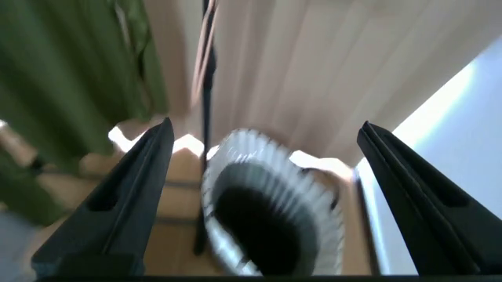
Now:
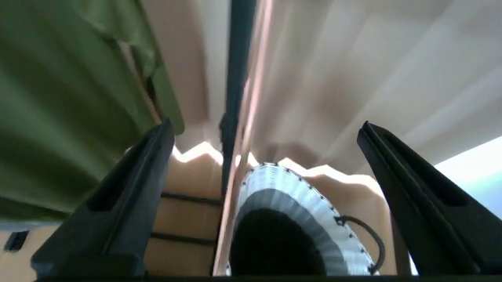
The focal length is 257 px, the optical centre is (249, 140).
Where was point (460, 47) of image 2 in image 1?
[376, 21]
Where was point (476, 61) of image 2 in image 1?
[391, 34]
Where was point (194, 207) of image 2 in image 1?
[176, 192]
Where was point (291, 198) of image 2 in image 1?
[264, 169]
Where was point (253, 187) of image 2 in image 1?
[229, 159]
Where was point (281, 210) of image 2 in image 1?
[257, 186]
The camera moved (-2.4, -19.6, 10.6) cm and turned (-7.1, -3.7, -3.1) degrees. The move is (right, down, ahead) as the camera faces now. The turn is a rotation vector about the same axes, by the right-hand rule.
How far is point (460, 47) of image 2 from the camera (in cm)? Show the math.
In image 1: (376, 21)
Lens distortion: small
Without the rotation = (376, 21) rotated by (7.1, 3.7, 3.1) degrees = (415, -17)
Shift in y = -17 - 47 = -64 px
Pixels from centre = -17 - 140 = -157 px
Depth = (focal length · move down - pixels from centre · move ahead) / shift = (257 · (-19.6) - (-157) · 10.6) / (-64) = (-5037.2 - (-1664.2)) / (-64) = -3373 / (-64) = 52.7 cm
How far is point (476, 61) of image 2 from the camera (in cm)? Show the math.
In image 1: (391, 34)
Lens distortion: small
Without the rotation = (391, 34) rotated by (7.1, 3.7, 3.1) degrees = (430, -2)
Shift in y = -2 - 61 = -63 px
Pixels from centre = -2 - 140 = -142 px
Depth = (focal length · move down - pixels from centre · move ahead) / shift = (257 · (-19.6) - (-142) · 10.6) / (-63) = (-5037.2 - (-1505.2)) / (-63) = -3532 / (-63) = 56.1 cm
